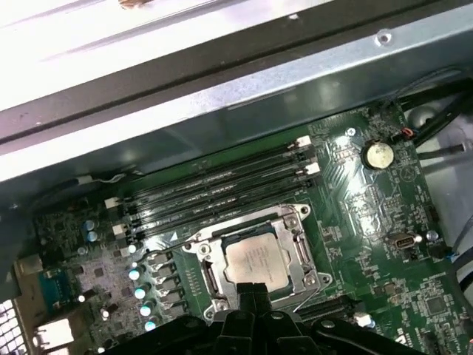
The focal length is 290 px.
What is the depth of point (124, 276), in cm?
23.0
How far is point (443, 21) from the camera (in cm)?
7.6
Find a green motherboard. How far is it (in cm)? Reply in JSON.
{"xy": [120, 240], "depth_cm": 21.2}
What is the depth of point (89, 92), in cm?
7.9
